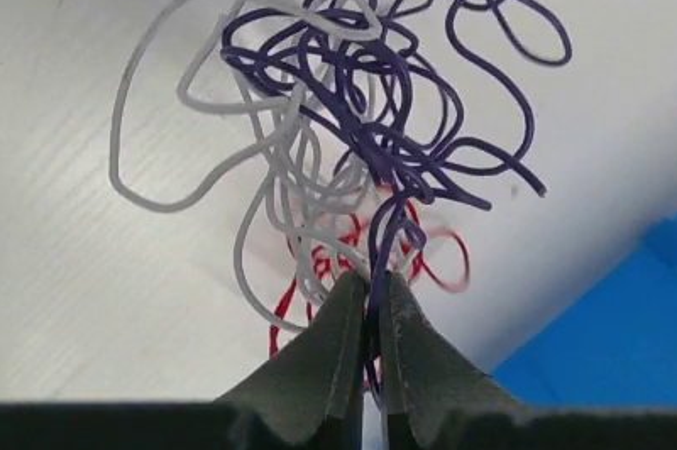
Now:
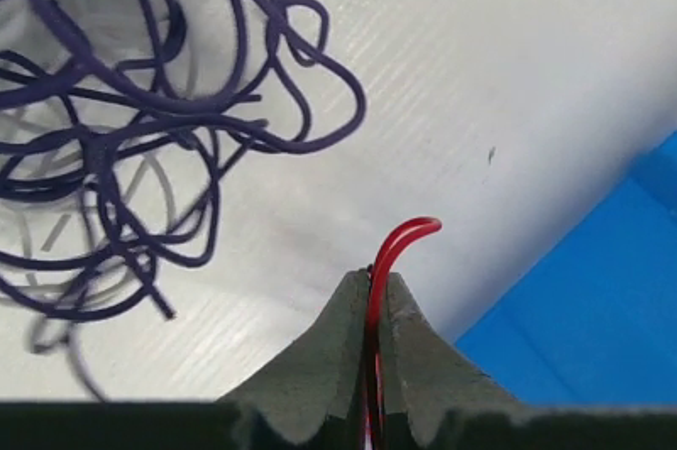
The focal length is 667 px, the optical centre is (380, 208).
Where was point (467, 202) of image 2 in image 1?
[490, 235]
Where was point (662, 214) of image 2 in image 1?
[669, 275]
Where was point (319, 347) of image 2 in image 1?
on the gripper
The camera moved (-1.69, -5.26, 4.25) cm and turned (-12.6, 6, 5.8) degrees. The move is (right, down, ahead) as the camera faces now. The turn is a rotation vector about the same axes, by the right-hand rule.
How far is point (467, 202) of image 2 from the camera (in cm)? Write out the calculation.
In image 1: (490, 235)
Lens distortion: small
With the camera's turn undone = (490, 235) rotated by (12.6, -6, -5.8) degrees = (415, 80)
Disparity in y = 80 - 202 = -122 px
Pixels from centre = 80 - 208 = -128 px
Depth = (focal length * move down - pixels from centre * move ahead) / disparity = (667 * (-5.26) - (-128) * 4.25) / (-122) = (-3508.42 - (-544)) / (-122) = -2964.42 / (-122) = 24.3 cm
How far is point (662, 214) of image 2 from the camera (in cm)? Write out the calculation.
In image 1: (669, 275)
Lens distortion: small
With the camera's turn undone = (669, 275) rotated by (12.6, -6, -5.8) degrees = (589, 103)
Disparity in y = 103 - 214 = -111 px
Pixels from centre = 103 - 208 = -105 px
Depth = (focal length * move down - pixels from centre * move ahead) / disparity = (667 * (-5.26) - (-105) * 4.25) / (-111) = (-3508.42 - (-446.25)) / (-111) = -3062.17 / (-111) = 27.6 cm
